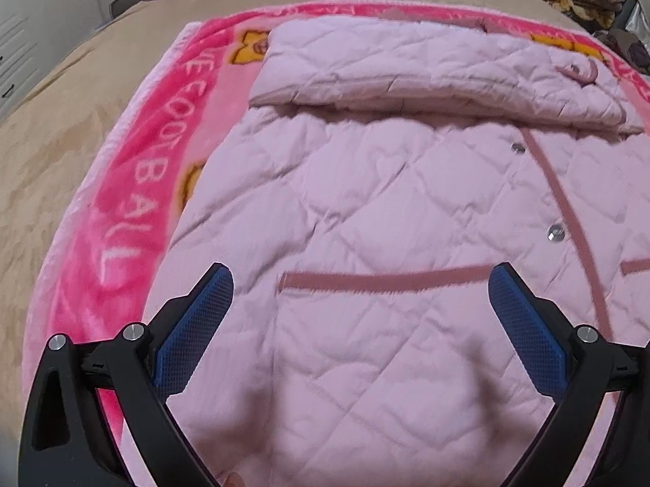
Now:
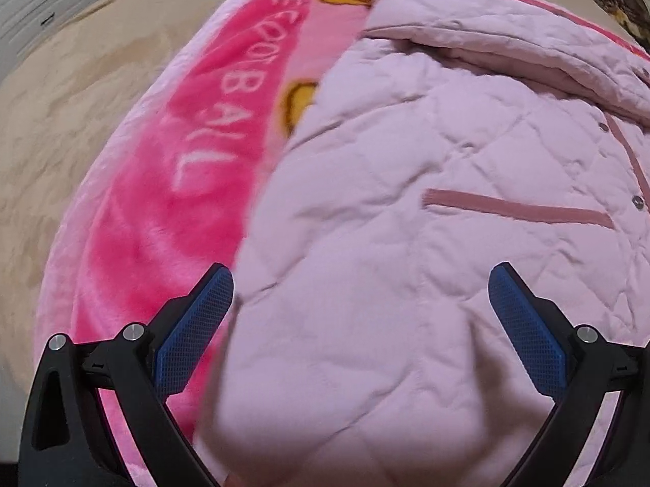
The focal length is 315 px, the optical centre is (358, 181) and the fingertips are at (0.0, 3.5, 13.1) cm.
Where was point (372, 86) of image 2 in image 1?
[245, 167]
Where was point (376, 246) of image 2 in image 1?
[229, 334]
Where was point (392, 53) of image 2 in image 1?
[276, 120]
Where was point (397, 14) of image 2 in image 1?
[275, 79]
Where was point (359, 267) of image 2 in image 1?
[216, 352]
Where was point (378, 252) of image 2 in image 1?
[231, 340]
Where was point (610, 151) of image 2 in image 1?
[521, 180]
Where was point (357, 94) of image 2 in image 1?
[228, 180]
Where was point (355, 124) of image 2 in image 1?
[222, 215]
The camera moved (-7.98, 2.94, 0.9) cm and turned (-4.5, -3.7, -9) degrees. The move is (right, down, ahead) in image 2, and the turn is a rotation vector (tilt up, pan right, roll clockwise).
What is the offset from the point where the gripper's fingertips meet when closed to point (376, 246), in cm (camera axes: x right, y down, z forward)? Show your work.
Match in image 1: (229, 334)
Lens distortion: too large to triangulate
Estimated depth ≈ 14.5 cm
Right of the camera = (x − centre x) × depth / focal length = (376 − 358) × 14.5 / 315 = 0.8 cm
Down from the camera = (y − centre y) × depth / focal length = (246 − 181) × 14.5 / 315 = 3.0 cm
Offset = (right, down, depth) − fingertips = (0.8, 3.0, 14.5) − (0.0, 3.5, 13.1) = (0.8, -0.5, 1.4) cm
If I closed now, would that point be between the fingertips? no
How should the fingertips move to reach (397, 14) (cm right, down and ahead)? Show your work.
Match in image 1: (275, 79)
Lens distortion: too large to triangulate
Estimated depth ≈ 27.3 cm
Right of the camera ≈ 3.7 cm
Down from the camera ≈ -16.1 cm
Offset = (right, down, depth) − fingertips = (3.7, -16.1, 27.3) − (0.0, 3.5, 13.1) = (3.7, -19.6, 14.2) cm
If I closed now, would that point be between the fingertips? no
